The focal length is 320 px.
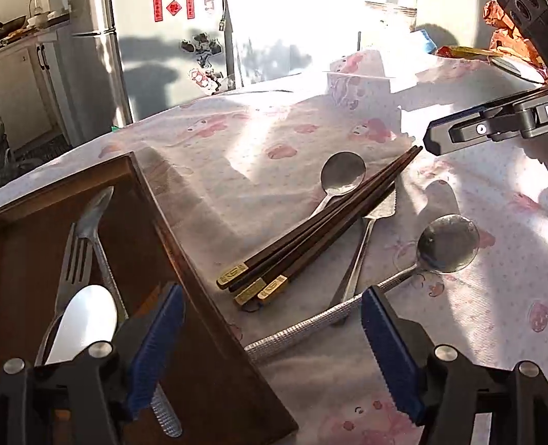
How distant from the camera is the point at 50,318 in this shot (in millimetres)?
165

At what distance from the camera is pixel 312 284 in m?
0.203

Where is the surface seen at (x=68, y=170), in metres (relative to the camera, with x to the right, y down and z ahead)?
(-0.240, -0.058, 0.309)

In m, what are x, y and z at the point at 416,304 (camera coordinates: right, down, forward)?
(0.093, 0.054, 0.186)

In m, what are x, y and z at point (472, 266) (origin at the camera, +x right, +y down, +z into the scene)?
(0.151, 0.035, 0.205)

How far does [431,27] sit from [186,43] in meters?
1.119

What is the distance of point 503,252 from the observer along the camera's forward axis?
0.694ft

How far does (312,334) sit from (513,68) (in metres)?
0.406

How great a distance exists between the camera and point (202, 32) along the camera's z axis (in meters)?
0.802

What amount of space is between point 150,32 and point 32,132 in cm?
143.8

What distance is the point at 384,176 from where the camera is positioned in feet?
0.880

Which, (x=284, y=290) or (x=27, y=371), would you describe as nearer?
(x=27, y=371)

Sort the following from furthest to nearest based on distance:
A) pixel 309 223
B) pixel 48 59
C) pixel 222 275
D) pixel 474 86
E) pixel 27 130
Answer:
pixel 27 130 > pixel 48 59 > pixel 474 86 > pixel 309 223 > pixel 222 275

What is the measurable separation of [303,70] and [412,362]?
3.092ft

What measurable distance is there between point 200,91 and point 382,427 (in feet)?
3.213

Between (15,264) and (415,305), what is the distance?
307mm

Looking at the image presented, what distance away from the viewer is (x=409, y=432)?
127mm

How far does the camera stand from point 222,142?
343 millimetres

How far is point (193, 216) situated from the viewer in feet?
0.820

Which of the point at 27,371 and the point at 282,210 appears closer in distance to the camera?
the point at 27,371

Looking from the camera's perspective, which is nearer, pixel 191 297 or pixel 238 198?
pixel 191 297

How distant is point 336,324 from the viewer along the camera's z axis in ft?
0.591

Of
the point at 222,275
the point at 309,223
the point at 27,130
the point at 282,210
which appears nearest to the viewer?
the point at 222,275
